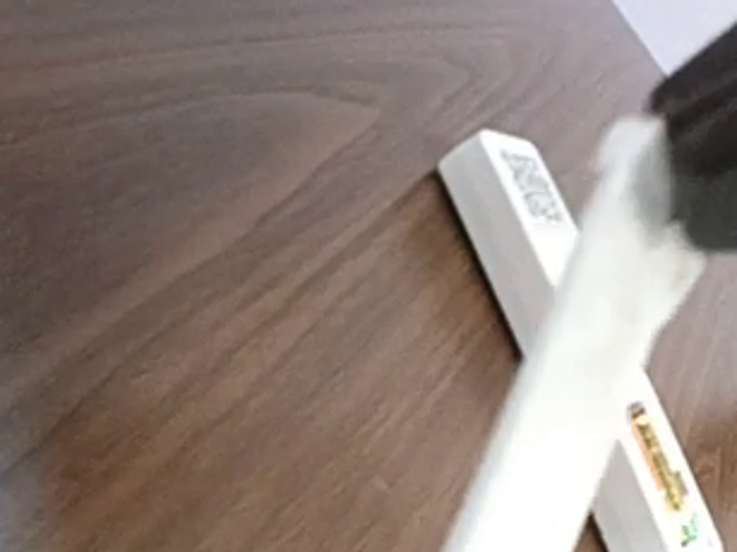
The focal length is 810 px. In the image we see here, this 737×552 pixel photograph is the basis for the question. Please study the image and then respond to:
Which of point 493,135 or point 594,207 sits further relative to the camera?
point 493,135

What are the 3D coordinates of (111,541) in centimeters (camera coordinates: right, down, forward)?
(-4.0, 4.1, 11.8)

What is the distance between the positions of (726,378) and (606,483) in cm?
18.6

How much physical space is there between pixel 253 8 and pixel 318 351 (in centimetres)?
10.8

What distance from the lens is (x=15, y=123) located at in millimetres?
143

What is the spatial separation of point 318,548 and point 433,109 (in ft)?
0.55

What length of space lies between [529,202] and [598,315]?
0.587 ft

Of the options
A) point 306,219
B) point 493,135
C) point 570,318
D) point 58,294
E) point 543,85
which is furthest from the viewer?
point 543,85

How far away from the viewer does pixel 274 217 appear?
0.606 ft

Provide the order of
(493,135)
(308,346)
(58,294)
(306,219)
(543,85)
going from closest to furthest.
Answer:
(58,294) → (308,346) → (306,219) → (493,135) → (543,85)

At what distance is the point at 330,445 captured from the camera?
162mm

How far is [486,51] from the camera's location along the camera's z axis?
0.34 m

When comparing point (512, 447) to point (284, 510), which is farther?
point (284, 510)

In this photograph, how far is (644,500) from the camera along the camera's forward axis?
20.5 cm

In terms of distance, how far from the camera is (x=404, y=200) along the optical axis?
0.23 m

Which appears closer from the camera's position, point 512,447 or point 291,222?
point 512,447

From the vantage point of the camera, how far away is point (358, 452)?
16.6 centimetres

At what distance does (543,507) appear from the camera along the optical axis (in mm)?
68

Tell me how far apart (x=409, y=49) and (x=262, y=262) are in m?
0.14

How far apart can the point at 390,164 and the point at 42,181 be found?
11.5cm

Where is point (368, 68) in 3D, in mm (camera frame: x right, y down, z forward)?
(0, -66, 254)

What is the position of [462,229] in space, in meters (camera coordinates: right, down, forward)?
(0.029, -0.014, 0.246)

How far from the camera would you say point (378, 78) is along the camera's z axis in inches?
10.05
